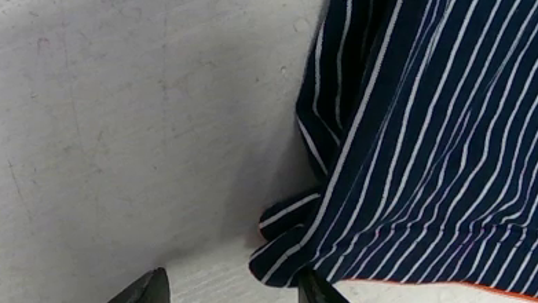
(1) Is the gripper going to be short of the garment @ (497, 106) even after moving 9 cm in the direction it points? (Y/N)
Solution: N.
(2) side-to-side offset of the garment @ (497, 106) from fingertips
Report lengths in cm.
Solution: 7.4 cm to the right.
